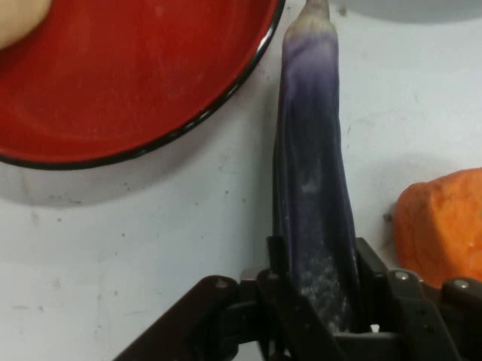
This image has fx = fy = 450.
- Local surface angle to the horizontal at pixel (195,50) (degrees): 0
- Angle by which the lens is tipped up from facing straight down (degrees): 17
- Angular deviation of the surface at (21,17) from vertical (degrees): 3
